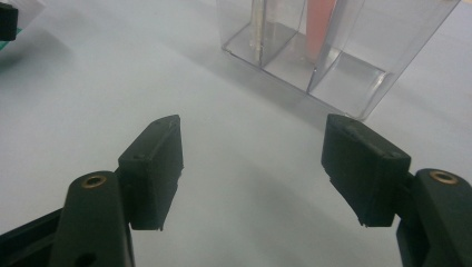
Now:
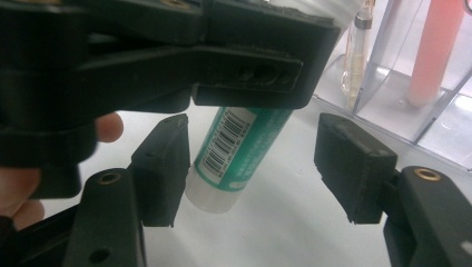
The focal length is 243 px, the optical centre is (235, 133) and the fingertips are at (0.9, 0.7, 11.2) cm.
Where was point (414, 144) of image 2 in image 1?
[307, 94]
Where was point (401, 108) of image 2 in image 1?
[301, 64]
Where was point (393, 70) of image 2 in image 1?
[298, 32]
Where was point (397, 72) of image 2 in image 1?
[302, 35]
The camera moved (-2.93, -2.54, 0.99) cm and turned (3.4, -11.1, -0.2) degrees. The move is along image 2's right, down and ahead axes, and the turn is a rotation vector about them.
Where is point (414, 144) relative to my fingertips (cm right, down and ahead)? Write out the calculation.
Same point in image 1: (307, 94)
Lens distortion: small
Corrected for the turn = (307, 94) rotated by (-3.4, 11.1, 0.2) degrees = (361, 107)
Disparity in x = 361 − 414 = -53 px
Pixels from centre = 361 − 235 = 126 px
Depth = (focal length × move right − pixels from centre × move ahead) / disparity = (243 × (-2.93) − 126 × 0.99) / (-53) = (-711.99 − 124.74) / (-53) = -836.73 / (-53) = 15.8 cm
Right of the camera ≈ 11.8 cm
Down from the camera ≈ 0.7 cm
From the fingertips = (right, down, depth) − fingertips = (11.8, 0.7, 15.8) − (0.9, 0.7, 11.2) = (10.9, 0.0, 4.6) cm
Would the fingertips close on that exact spot? no
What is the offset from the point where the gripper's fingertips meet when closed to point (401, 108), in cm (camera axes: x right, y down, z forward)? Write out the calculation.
Same point in image 1: (301, 64)
Lens distortion: small
Corrected for the turn = (301, 64) rotated by (-3.4, 11.1, 0.2) degrees = (354, 75)
Disparity in x = 354 − 401 = -47 px
Pixels from centre = 354 − 235 = 119 px
Depth = (focal length × move right − pixels from centre × move ahead) / disparity = (243 × (-2.93) − 119 × 0.99) / (-47) = (-711.99 − 117.81) / (-47) = -829.8 / (-47) = 17.7 cm
Right of the camera = (x − centre x) × depth / focal length = (401 − 235) × 17.7 / 243 = 12.1 cm
Down from the camera = (y − centre y) × depth / focal length = (108 − 133) × 17.7 / 243 = -1.8 cm
From the fingertips = (right, down, depth) − fingertips = (12.1, -1.8, 17.7) − (0.9, 0.7, 11.2) = (11.2, -2.5, 6.5) cm
Would the fingertips close on that exact spot? no
